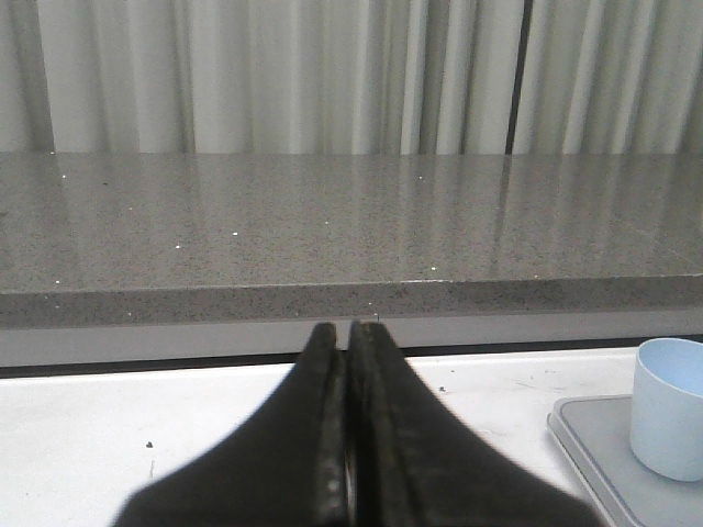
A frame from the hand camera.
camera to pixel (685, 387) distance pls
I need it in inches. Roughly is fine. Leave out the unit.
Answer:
16
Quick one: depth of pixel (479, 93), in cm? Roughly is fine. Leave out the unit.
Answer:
117
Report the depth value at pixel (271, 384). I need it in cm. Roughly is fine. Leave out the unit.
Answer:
55
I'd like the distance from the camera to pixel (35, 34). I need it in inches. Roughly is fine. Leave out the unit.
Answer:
41
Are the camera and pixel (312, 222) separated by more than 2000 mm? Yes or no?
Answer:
No
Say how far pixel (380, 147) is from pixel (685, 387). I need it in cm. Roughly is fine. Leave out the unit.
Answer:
87
